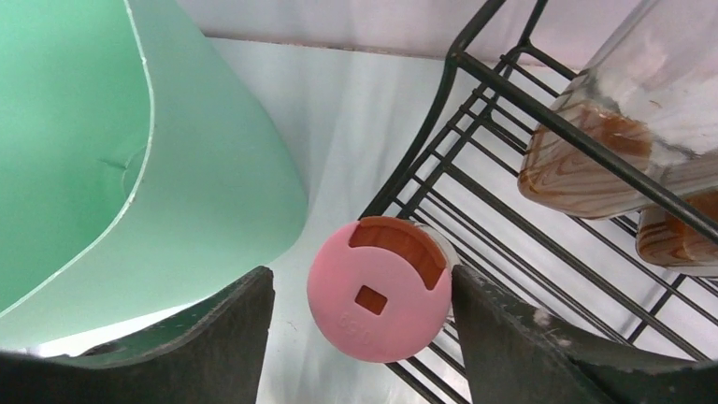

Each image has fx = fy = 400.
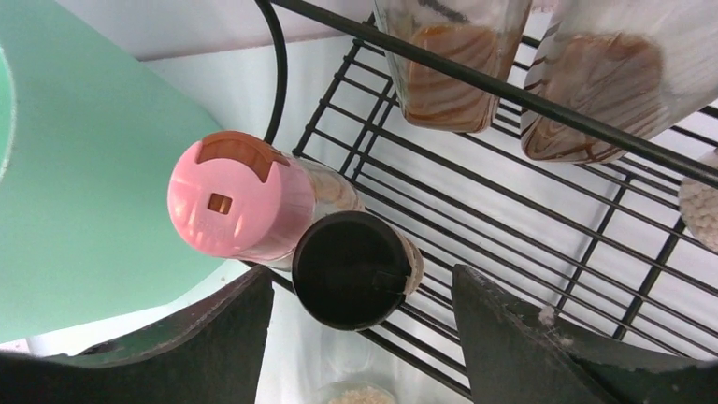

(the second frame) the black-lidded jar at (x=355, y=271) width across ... 0.04 meters.
